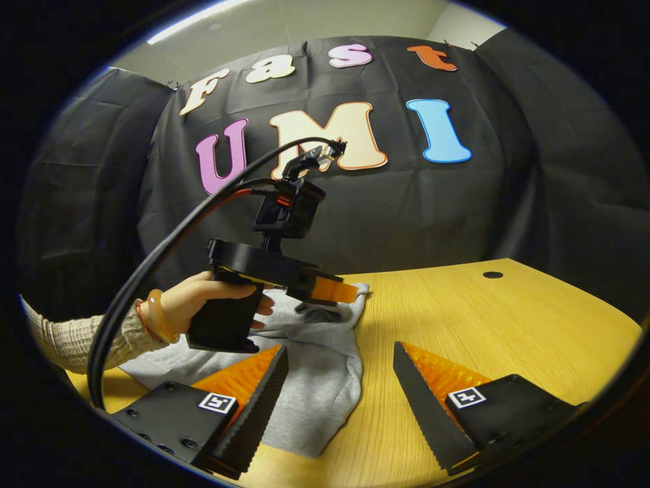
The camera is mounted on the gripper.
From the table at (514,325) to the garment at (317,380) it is 30.5 centimeters.
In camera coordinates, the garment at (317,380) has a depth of 19.8 centimeters.
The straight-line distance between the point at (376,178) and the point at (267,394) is 63.9 centimeters.
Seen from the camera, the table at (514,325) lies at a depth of 21.3 centimeters.
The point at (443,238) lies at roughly 60.0 centimeters from the camera.
